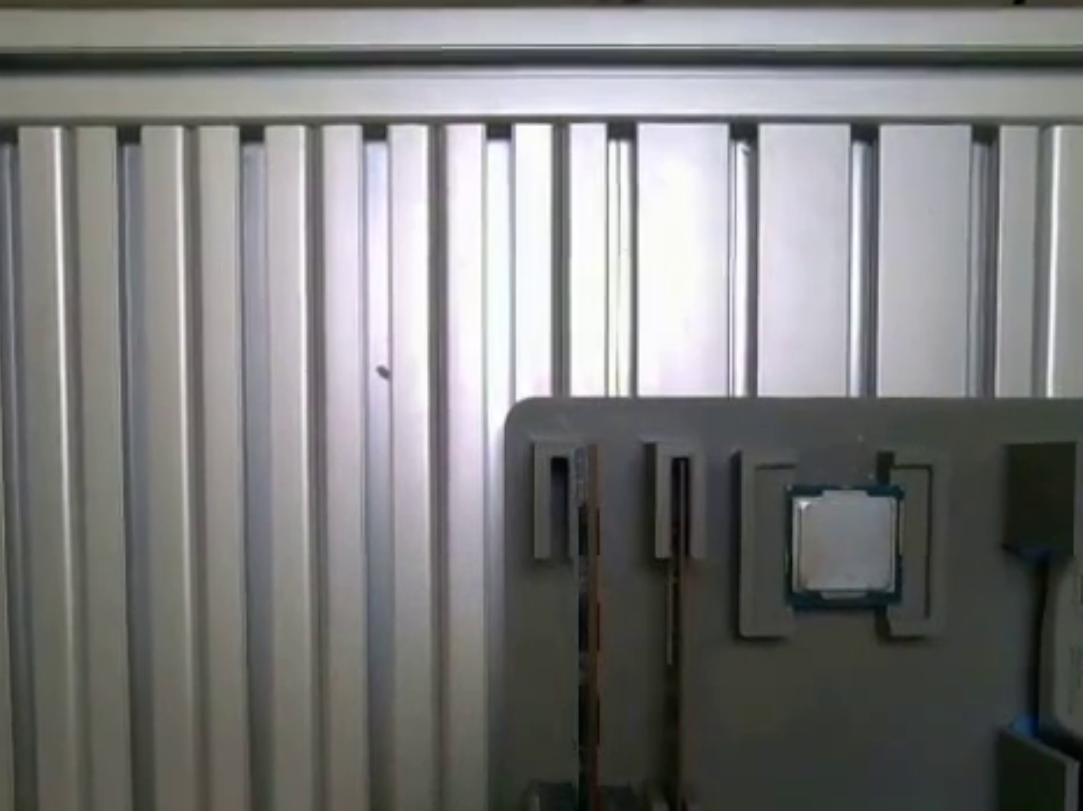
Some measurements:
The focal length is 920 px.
Width of the square silver CPU chip greater than 0.019 m? Return a boolean.
=> True
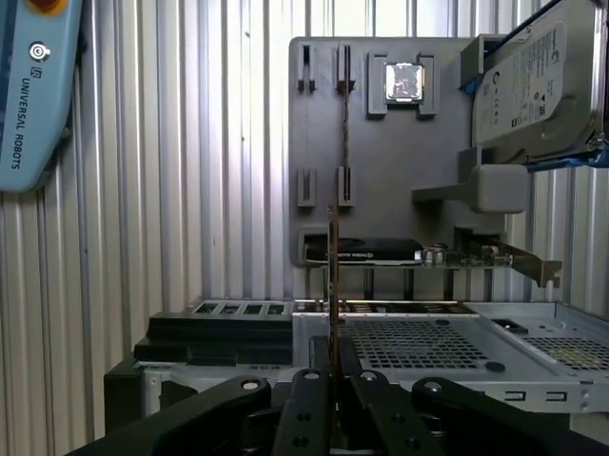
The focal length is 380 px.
Width of the silver CPU chip greater than 0.06 m? Return a boolean.
=> False
